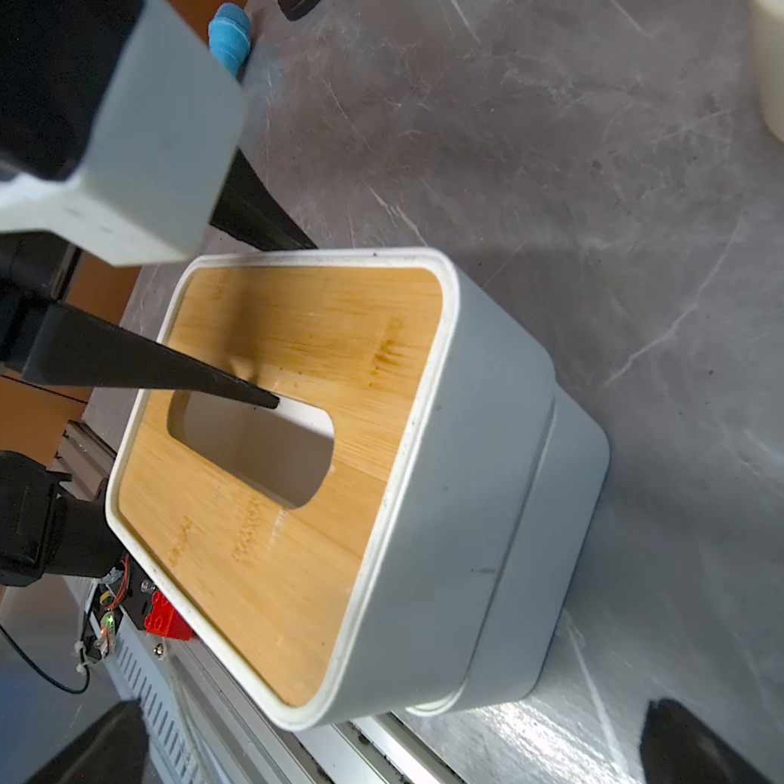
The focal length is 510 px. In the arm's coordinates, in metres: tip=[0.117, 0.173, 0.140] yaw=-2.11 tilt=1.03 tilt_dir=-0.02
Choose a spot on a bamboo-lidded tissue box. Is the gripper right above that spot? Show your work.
Bamboo-lidded tissue box: pixel (358, 531)
Spot straight below the gripper: (625, 693)
Offset right in the image ≈ -0.024 m
Offset up in the image ≈ 0.040 m
Image right, in the arm's axes = (cos(yaw), sin(yaw)) = (cos(-2.11), sin(-2.11)) = (-0.513, -0.858)
Image up, in the arm's axes = (-sin(yaw), cos(yaw)) = (0.858, -0.513)
Move = offset right * image right + offset up * image up = -0.024 * (-0.513, -0.858) + 0.040 * (0.858, -0.513) = (0.047, 0.000) m
Target = tip + move = (0.117, 0.173) + (0.047, 0.000) = (0.164, 0.173) m
Distance to move = sqrt(0.047^2 + 0.000^2) = 0.047 m
Lined up (within 0.02 m)? 0.047 >= 0.02, so no
